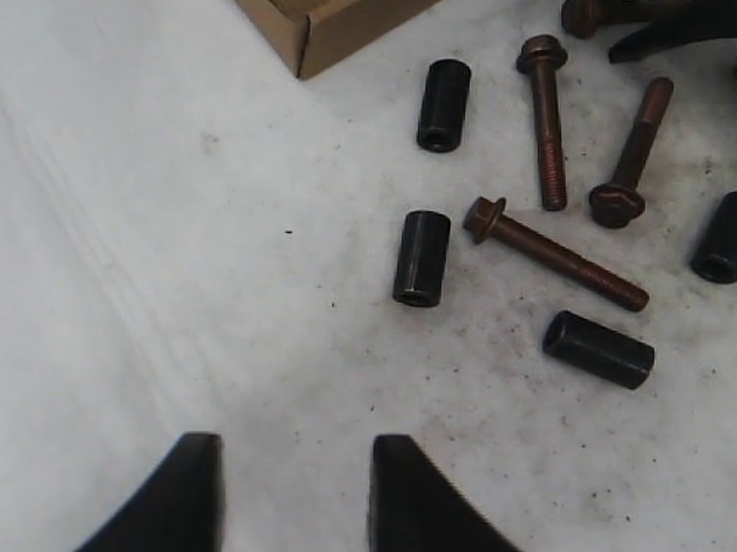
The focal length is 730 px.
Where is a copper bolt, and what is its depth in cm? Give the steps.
Pixel: (542, 55)
Opposite edges: (542, 36), (542, 205)
Span in pixels = 205 - 36 = 169 px
Physical span: about 7.2 cm
Distance from the camera = focal length * physical span / span in pixels = 730 * 7.2 / 169 = 31.1 cm
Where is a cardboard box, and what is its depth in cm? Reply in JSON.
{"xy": [319, 9], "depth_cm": 28.2}
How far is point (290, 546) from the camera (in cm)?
24.5
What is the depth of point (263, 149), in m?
0.29
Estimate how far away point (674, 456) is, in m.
0.26
